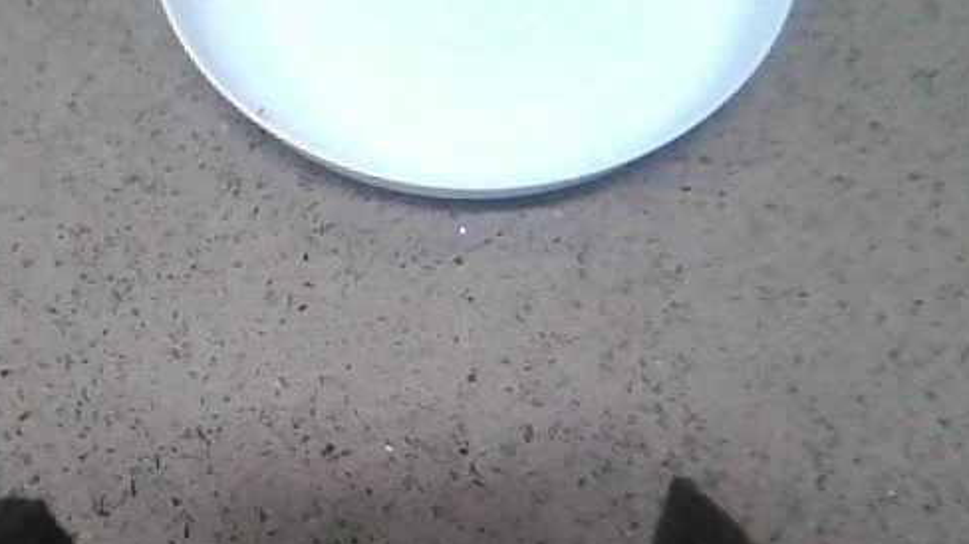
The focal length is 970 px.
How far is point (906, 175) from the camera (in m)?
0.265
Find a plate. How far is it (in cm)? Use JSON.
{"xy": [429, 56], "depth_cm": 28.6}
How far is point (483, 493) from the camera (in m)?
0.236
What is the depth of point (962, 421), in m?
0.238
